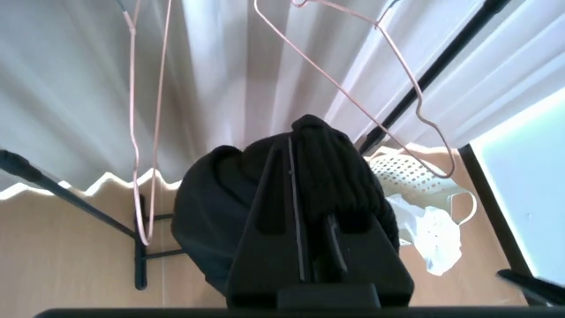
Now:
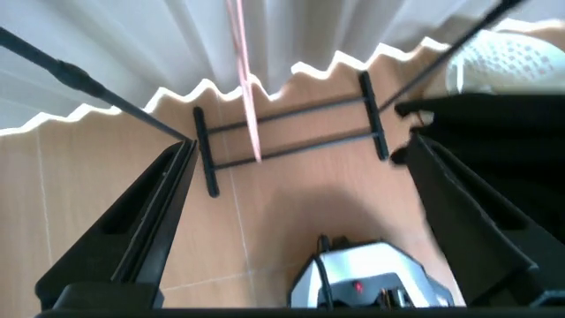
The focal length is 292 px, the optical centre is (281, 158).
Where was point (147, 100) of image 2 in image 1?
[91, 183]
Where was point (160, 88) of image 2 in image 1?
[106, 173]
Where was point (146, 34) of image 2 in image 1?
[99, 128]
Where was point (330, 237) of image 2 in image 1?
out of view
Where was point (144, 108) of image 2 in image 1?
[85, 191]
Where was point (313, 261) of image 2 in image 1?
out of view
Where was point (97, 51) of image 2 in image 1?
[47, 137]
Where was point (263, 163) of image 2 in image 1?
hidden
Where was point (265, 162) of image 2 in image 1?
hidden
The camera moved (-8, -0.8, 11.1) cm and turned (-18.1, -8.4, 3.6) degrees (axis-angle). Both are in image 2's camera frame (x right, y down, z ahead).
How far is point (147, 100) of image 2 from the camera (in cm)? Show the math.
Match in image 1: (91, 183)
Lens distortion: small
With the camera's turn undone = (91, 183) rotated by (18.1, 8.4, -3.6) degrees = (144, 101)
Parallax in x = 144 - 147 = -3 px, too small to triangulate
Estimated depth ≈ 129.4 cm
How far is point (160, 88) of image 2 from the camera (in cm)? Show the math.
Match in image 1: (106, 173)
Lens distortion: small
With the camera's turn undone = (106, 173) rotated by (18.1, 8.4, -3.6) degrees = (155, 91)
Parallax in x = 155 - 160 = -5 px, too small to triangulate
Estimated depth ≈ 128.3 cm
